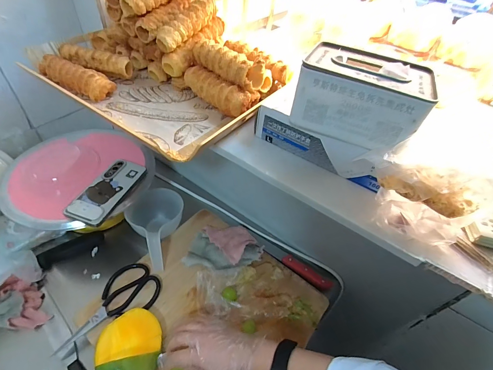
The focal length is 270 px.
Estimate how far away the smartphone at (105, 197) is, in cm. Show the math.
Edge pixels: (77, 220), (135, 163)
Physical size parallel to the image plane ≈ 16.3 cm
Apparent size = sqrt((135 - 77)^2 + (220 - 163)^2) = 81 px
Distance = focal length * physical size / apparent size = 270 * 16.3 / 81 = 54.3 cm
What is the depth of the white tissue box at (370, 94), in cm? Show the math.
Edge pixels: (300, 66), (437, 102)
Physical size parallel to the image plane ≈ 19.3 cm
Apparent size = sqrt((437 - 300)^2 + (102 - 66)^2) = 142 px
Distance = focal length * physical size / apparent size = 270 * 19.3 / 142 = 36.7 cm
